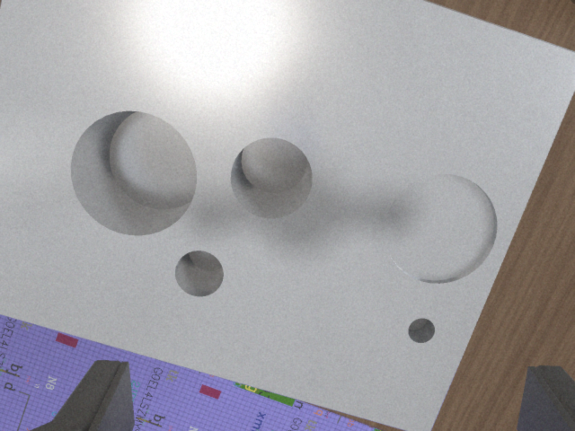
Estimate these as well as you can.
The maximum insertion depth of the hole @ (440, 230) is 3 millimeters.
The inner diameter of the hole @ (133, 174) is 46 millimeters.
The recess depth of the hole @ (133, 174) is 46 millimeters.
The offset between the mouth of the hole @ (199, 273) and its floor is 31 millimeters.
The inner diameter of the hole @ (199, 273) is 19 millimeters.
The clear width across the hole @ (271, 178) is 30 millimeters.
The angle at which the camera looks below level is 77 deg.
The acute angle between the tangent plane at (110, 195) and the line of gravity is 0 deg.
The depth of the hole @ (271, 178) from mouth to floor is 52 millimeters.
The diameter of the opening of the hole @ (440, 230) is 43 millimeters.
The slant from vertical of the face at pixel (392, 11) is 90 deg.
